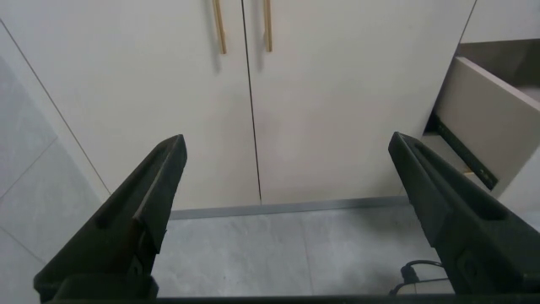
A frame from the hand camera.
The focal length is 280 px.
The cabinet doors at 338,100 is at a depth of 23.7 inches.
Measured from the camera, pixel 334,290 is 28.4 inches away.
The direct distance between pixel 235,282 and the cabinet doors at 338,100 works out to 21.5 inches.
